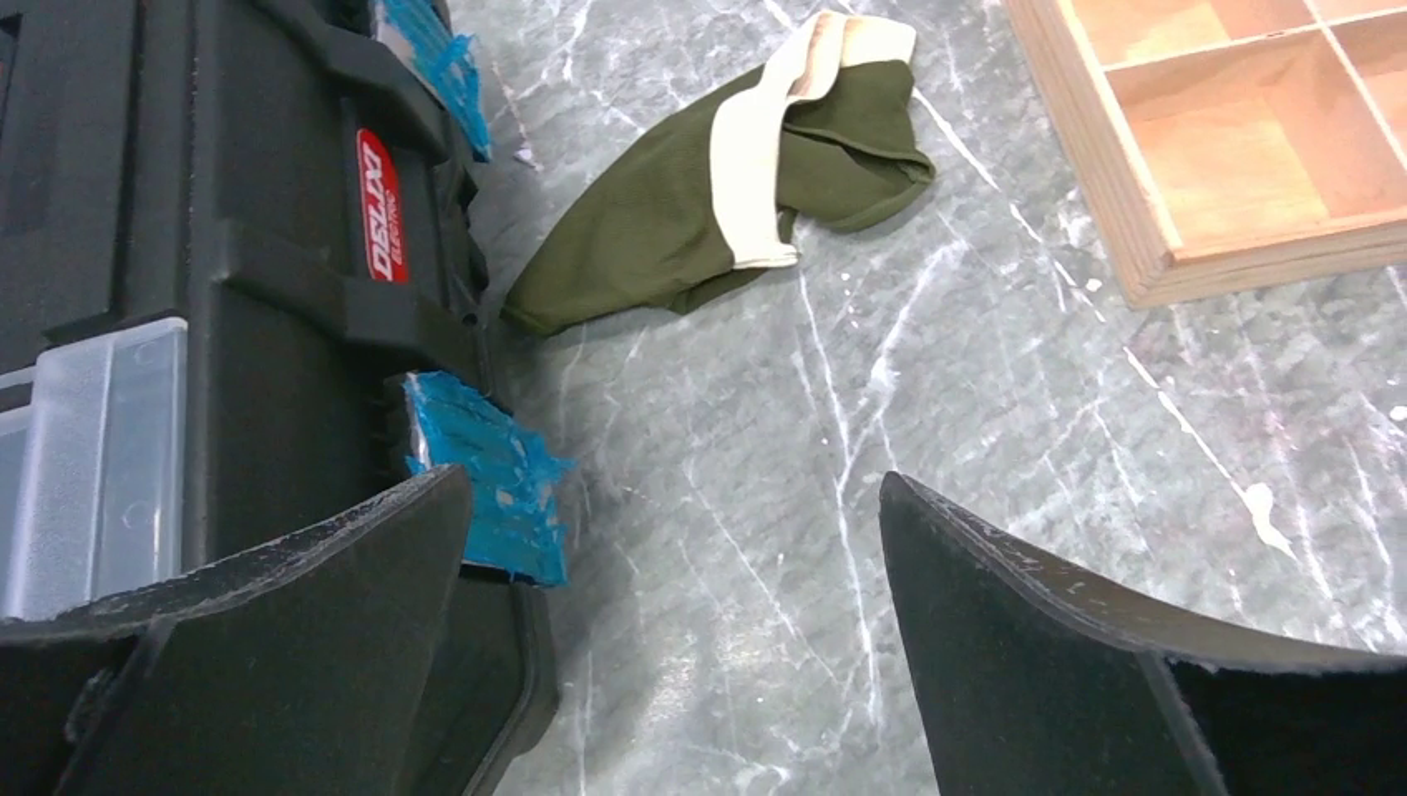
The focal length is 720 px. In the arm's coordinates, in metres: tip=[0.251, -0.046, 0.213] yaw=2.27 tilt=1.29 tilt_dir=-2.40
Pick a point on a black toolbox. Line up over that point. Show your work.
Black toolbox: pixel (236, 186)
Spot straight below the gripper: (746, 609)
Offset right in the picture ≈ -0.134 m
Offset up in the picture ≈ 0.096 m
Picture right, in the arm's axes = (cos(yaw), sin(yaw)) = (cos(2.27), sin(2.27)) = (-0.644, 0.765)
Picture up, in the arm's axes = (-sin(yaw), cos(yaw)) = (-0.765, -0.644)
Move = offset right · picture right + offset up · picture up = -0.134 · (-0.644, 0.765) + 0.096 · (-0.765, -0.644) = (0.013, -0.164) m
Target = tip + move = (0.251, -0.046) + (0.013, -0.164) = (0.264, -0.210) m
Length of the move = √(0.013² + (-0.164)²) = 0.165 m
Lined up to begin with (within 0.02 m)? 0.165 ≥ 0.02, so no
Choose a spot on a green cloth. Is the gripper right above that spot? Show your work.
Green cloth: pixel (632, 252)
Spot straight below the gripper: (746, 609)
Offset right in the picture ≈ -0.056 m
Offset up in the picture ≈ 0.182 m
Picture right, in the arm's axes = (cos(yaw), sin(yaw)) = (cos(2.27), sin(2.27)) = (-0.644, 0.765)
Picture up, in the arm's axes = (-sin(yaw), cos(yaw)) = (-0.765, -0.644)
Move = offset right · picture right + offset up · picture up = -0.056 · (-0.644, 0.765) + 0.182 · (-0.765, -0.644) = (-0.103, -0.160) m
Target = tip + move = (0.251, -0.046) + (-0.103, -0.160) = (0.148, -0.206) m
Length of the move = √((-0.103)² + (-0.160)²) = 0.190 m
Lined up (within 0.02 m)? 0.190 ≥ 0.02, so no
